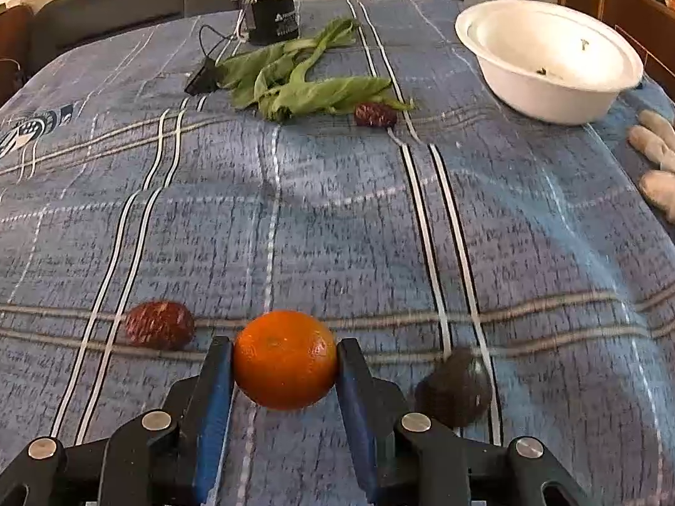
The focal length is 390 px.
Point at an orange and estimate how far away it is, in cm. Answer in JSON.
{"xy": [285, 359], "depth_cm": 10.5}
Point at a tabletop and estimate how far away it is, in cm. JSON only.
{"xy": [350, 216], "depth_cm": 17.9}
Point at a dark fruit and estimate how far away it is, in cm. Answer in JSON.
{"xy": [453, 395], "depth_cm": 10.3}
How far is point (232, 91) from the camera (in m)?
0.290
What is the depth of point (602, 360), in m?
0.105
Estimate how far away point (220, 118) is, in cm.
24.1
